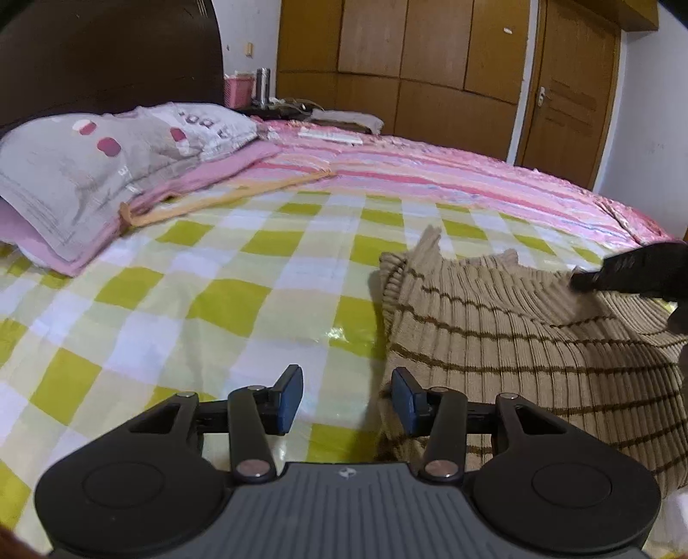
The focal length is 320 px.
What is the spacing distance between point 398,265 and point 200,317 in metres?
0.16

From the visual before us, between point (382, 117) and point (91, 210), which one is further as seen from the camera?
point (382, 117)

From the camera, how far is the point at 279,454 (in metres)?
0.15

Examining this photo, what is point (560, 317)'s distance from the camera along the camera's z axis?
0.22 meters

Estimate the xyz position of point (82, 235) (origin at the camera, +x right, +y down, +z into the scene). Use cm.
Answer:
(-29.3, -7.1, 26.2)

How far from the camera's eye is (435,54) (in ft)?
5.19

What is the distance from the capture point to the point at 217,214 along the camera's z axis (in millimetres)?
390

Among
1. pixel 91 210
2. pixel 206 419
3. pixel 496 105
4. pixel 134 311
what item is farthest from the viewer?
pixel 496 105

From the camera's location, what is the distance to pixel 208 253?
0.30 m

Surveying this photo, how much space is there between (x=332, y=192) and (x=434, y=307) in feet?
1.16

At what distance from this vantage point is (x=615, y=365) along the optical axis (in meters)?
0.17

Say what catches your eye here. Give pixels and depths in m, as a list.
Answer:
- pink striped cover (430, 181): 0.635 m
- grey pillow (99, 168): 0.293 m
- checked sheet (180, 301): 0.238 m
- sweater (516, 344): 0.195 m

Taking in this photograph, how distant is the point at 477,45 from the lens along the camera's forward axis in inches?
58.48

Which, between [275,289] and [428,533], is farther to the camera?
[275,289]

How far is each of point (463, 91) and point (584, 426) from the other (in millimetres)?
2234

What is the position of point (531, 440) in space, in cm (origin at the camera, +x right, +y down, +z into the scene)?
(4.5, 3.5, 6.4)

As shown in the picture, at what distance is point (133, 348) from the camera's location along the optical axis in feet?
0.65

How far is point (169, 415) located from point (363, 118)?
1532mm
